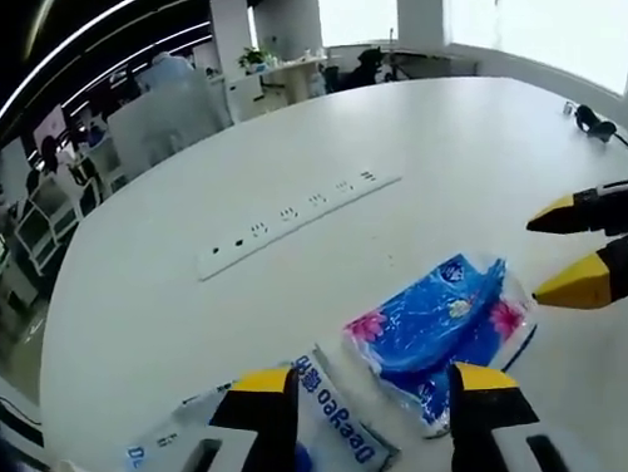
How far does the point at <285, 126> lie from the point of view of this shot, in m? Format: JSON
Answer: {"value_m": 0.629}
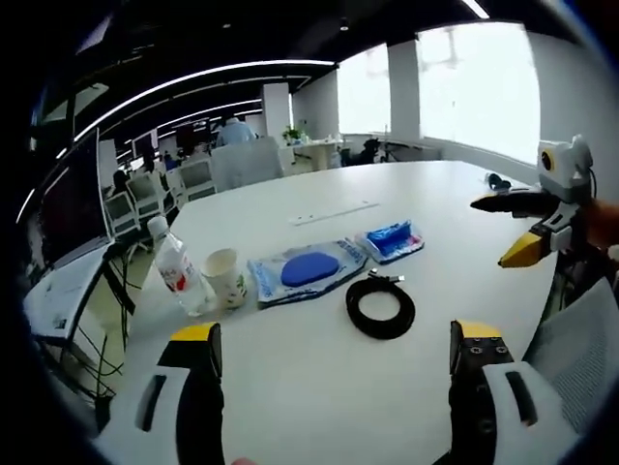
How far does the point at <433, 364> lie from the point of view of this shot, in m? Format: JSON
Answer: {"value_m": 0.199}
